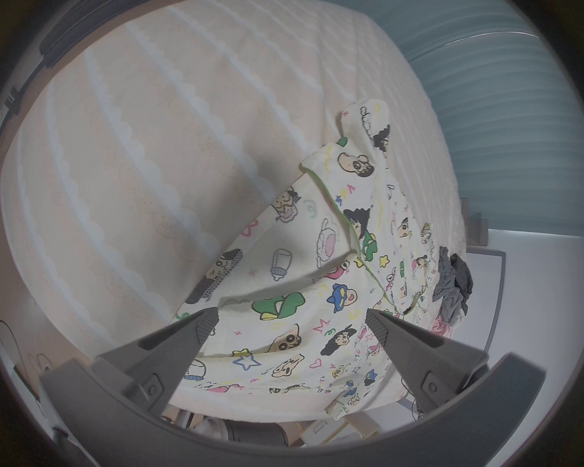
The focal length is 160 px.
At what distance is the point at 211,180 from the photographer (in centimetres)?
13.3

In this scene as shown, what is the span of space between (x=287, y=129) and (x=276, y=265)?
15.6 cm

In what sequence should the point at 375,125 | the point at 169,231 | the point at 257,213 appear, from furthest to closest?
the point at 375,125, the point at 257,213, the point at 169,231

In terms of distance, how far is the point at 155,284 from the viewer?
0.366 ft

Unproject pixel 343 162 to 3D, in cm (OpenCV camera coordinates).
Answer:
(6.1, -8.3, 17.1)

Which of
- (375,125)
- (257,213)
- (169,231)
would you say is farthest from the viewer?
(375,125)

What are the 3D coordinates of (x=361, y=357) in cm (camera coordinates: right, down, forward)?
(14.8, 26.2, 26.2)

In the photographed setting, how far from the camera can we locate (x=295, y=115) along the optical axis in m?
0.169

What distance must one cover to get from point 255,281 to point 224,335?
6.5cm

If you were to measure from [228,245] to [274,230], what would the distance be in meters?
0.048

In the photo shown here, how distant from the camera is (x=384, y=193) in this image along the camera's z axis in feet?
0.698

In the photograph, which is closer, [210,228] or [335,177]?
[210,228]

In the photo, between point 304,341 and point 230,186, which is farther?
point 304,341

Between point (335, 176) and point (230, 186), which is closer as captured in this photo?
point (230, 186)

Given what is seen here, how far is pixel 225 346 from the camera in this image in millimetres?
136

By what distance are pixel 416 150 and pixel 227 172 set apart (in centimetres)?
50.8

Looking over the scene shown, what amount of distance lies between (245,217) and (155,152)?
0.357ft

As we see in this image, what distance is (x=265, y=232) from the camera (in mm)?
156

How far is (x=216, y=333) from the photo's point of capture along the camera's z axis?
0.423 ft

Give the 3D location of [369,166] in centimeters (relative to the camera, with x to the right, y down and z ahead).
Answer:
(9.7, -8.4, 17.6)

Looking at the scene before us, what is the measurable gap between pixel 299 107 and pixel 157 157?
175 millimetres

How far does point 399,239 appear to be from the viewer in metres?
0.283

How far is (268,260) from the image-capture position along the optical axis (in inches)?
6.17
